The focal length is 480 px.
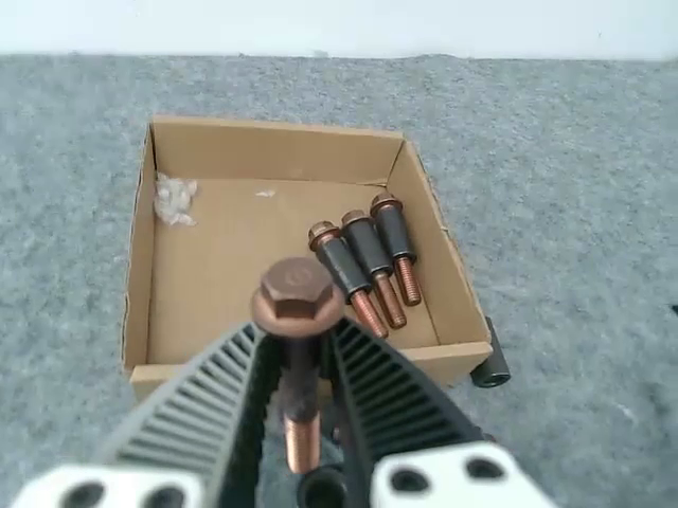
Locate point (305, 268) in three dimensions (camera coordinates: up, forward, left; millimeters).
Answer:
(-4, 116, 6)

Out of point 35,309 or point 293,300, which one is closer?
point 293,300

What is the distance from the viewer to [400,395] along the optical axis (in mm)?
94

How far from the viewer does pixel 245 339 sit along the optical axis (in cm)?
11.2

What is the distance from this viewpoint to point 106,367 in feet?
0.73

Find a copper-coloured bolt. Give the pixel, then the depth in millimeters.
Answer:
(298, 308), 111 millimeters

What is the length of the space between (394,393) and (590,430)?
0.736ft

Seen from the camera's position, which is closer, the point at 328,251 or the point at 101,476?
the point at 101,476

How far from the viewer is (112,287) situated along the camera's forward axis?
244mm

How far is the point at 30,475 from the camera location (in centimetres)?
19.4

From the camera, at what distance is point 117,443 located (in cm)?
8.2

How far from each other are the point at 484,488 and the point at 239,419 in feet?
0.14

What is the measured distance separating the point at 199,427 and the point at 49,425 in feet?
0.52

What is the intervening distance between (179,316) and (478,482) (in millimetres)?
204

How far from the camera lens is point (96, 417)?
0.21 meters

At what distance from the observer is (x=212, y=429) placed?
0.282 feet

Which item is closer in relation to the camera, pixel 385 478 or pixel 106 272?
pixel 385 478

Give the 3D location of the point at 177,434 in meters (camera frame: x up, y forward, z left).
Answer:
(-0.032, 0.085, 0.027)
